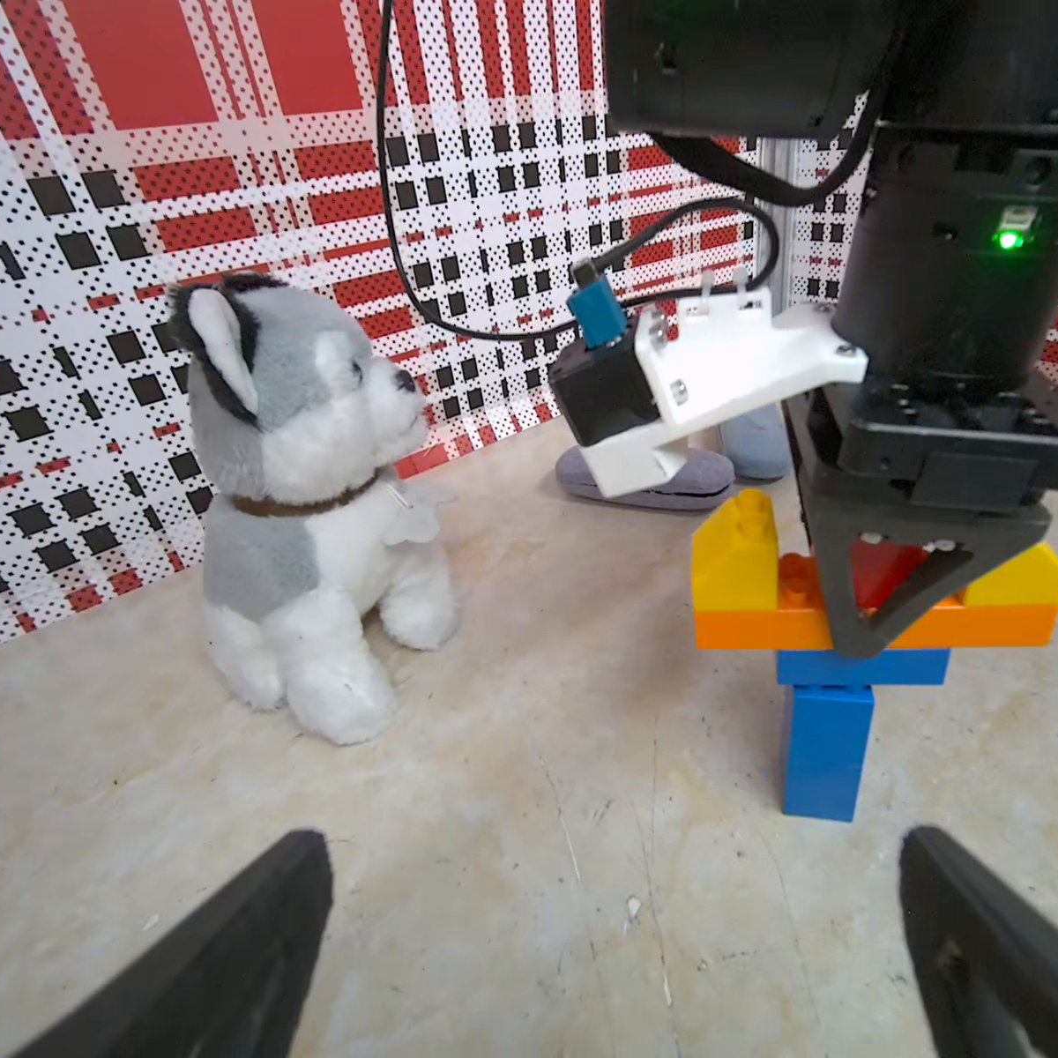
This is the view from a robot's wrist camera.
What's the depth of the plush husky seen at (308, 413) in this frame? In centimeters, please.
29.1 centimeters
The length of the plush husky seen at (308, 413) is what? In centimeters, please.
23.2 centimeters
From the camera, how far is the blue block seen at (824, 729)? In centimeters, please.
25.0 centimeters
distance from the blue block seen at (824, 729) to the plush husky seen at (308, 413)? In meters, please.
0.275 meters
